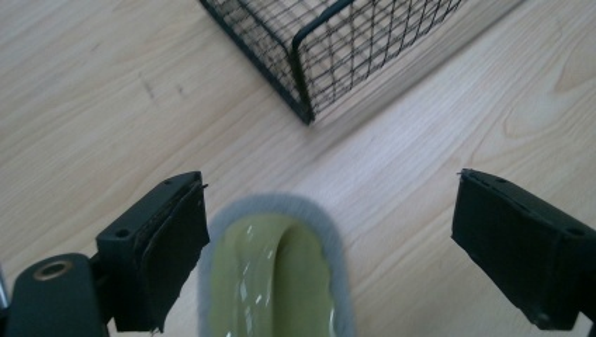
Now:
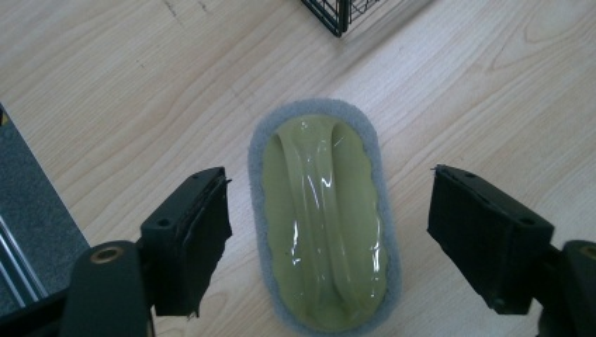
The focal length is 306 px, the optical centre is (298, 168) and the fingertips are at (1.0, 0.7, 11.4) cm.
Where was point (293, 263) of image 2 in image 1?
out of view
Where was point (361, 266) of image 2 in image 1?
out of view
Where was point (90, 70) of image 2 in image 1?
[63, 149]
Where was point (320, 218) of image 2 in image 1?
[251, 336]
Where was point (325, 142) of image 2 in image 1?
[269, 253]
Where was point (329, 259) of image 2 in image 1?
out of view
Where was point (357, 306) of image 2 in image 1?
out of view
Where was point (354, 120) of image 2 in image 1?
[316, 218]
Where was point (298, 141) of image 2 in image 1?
[240, 250]
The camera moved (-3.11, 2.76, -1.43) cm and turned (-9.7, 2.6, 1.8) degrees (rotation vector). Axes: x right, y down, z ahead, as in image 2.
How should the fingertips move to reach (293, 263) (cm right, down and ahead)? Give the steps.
Match in image 1: out of view, so can't triangulate
Depth by eye ≈ 15.7 cm
Right of the camera = (x − centre x) × depth ÷ focal length = (293 − 298) × 15.7 ÷ 306 = -0.3 cm
Down from the camera = (y − centre y) × depth ÷ focal length = (263 − 168) × 15.7 ÷ 306 = 4.9 cm
From the fingertips = (right, down, depth) − fingertips = (-0.3, 4.9, 15.7) − (1.0, 0.7, 11.4) = (-1.3, 4.2, 4.3) cm
Is that point where the fingertips would close? no
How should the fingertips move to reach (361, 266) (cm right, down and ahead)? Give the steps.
Match in image 1: out of view, so can't triangulate
Depth by eye ≈ 15.1 cm
Right of the camera = (x − centre x) × depth ÷ focal length = (361 − 298) × 15.1 ÷ 306 = 3.1 cm
Down from the camera = (y − centre y) × depth ÷ focal length = (266 − 168) × 15.1 ÷ 306 = 4.8 cm
From the fingertips = (right, down, depth) − fingertips = (3.1, 4.8, 15.1) − (1.0, 0.7, 11.4) = (2.1, 4.1, 3.7) cm
Is that point where the fingertips would close? no
